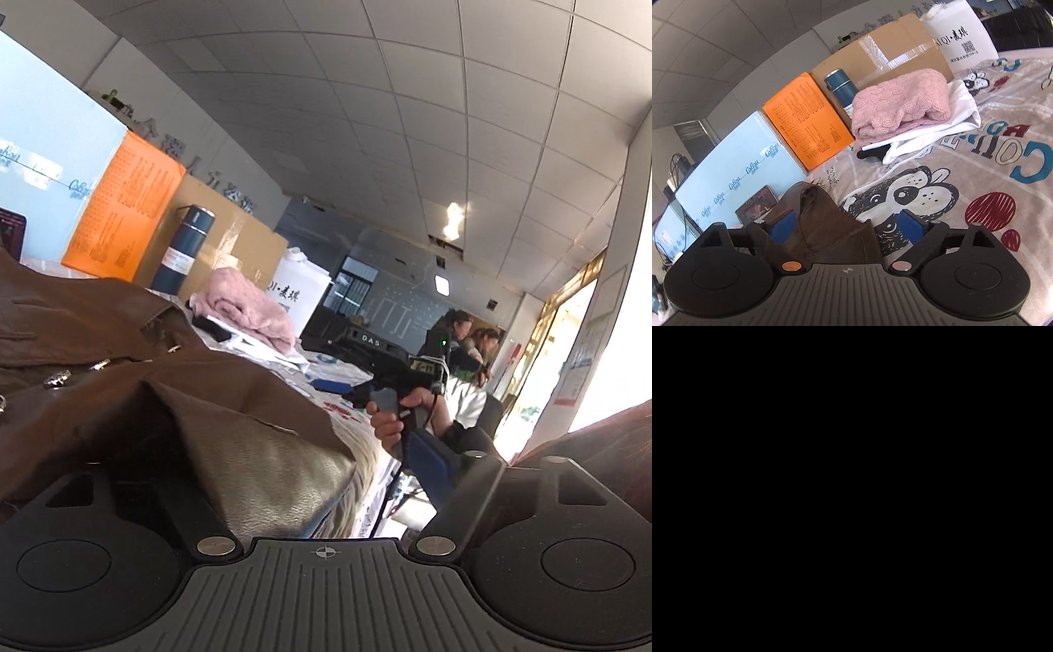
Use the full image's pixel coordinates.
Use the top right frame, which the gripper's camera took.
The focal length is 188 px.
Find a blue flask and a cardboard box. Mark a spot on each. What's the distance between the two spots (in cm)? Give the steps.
Blue flask: at (842, 88), depth: about 48.6 cm
Cardboard box: at (885, 55), depth: about 50.3 cm
Difference in the image plane: about 18.6 cm
Depth difference = 50.3 - 48.6 = 1.7 cm
Total distance = sqrt(difference in the image plane^2 + depth difference^2) = sqrt(18.6^2 + 1.7^2) = 18.7 cm
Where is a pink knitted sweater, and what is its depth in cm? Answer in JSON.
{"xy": [903, 105], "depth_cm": 28.5}
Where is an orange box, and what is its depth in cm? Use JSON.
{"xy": [805, 120], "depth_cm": 59.1}
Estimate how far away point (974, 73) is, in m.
0.360
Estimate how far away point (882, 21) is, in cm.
311.6
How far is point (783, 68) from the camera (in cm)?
330.4
